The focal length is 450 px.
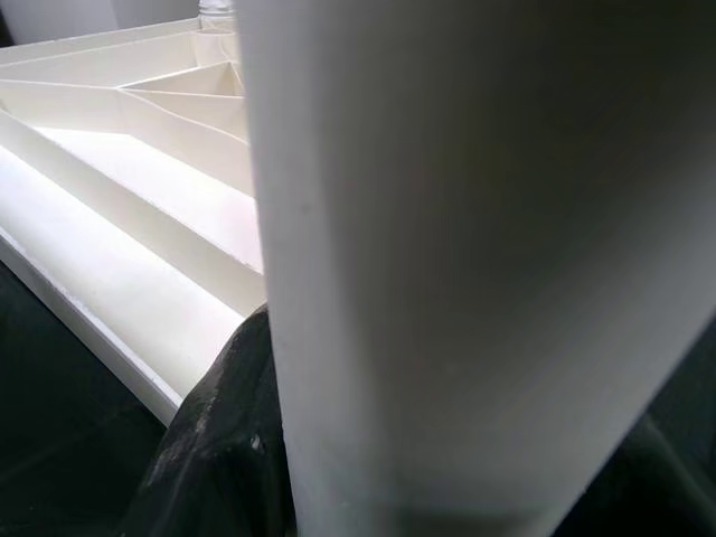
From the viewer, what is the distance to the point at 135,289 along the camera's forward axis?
0.181 meters

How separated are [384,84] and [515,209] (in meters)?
0.019

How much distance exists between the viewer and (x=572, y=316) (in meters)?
0.054

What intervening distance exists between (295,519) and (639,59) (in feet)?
0.223

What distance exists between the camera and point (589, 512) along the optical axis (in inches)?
2.39

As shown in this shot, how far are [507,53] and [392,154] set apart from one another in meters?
0.014

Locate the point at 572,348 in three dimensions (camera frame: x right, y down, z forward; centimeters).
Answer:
(2.7, 1.1, 5.7)

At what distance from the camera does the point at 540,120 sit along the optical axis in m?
0.044

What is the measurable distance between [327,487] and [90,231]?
0.205 m

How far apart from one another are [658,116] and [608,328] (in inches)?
1.01

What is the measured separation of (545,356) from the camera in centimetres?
5.7

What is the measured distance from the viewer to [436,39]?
0.139 feet

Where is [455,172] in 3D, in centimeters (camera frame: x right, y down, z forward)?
(1.0, -0.9, 4.7)

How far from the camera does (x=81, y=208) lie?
23.2 cm

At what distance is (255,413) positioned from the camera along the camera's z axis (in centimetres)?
5.9

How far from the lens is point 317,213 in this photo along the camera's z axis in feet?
0.178

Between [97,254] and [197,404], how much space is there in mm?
172

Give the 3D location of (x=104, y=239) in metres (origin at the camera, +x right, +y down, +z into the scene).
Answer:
(-0.119, -0.011, 0.212)
